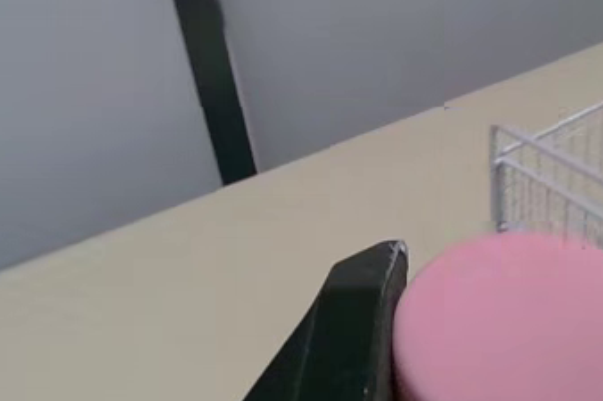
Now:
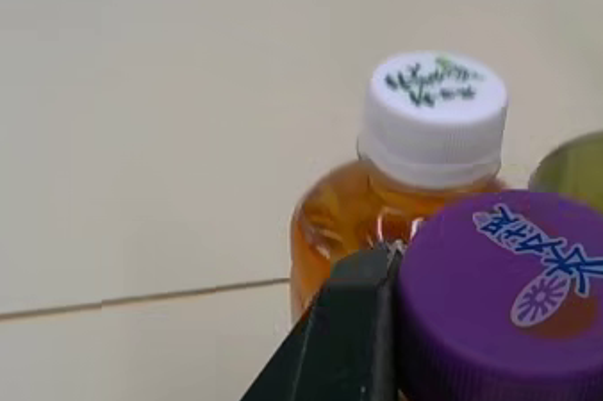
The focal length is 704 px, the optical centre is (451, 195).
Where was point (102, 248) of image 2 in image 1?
out of view
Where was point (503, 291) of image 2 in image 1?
moved
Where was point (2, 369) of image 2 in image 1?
out of view
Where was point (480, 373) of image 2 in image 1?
on the gripper
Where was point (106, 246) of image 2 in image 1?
out of view
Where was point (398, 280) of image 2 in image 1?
on the gripper
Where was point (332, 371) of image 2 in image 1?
on the gripper
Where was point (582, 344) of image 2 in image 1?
on the gripper
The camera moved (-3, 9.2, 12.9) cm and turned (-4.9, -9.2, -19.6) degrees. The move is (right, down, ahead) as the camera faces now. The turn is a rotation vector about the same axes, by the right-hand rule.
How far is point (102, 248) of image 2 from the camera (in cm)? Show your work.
Same point in image 1: out of view, so can't triangulate
Depth by eye ≈ 30.2 cm
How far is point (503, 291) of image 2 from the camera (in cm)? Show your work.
Same point in image 1: it moved, so can't triangulate
Depth by eye ≈ 8.3 cm
